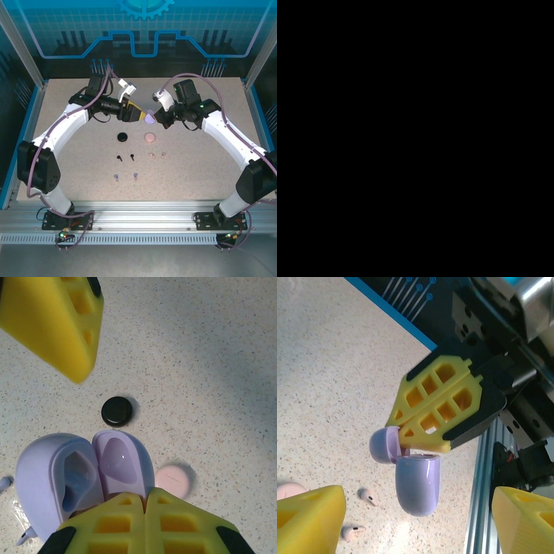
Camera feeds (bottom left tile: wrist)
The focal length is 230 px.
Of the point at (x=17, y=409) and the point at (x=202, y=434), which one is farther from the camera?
The point at (x=17, y=409).
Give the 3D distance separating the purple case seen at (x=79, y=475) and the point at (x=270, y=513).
I'd say 11.1 in.
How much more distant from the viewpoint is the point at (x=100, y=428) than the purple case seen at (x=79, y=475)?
10.2 in farther.
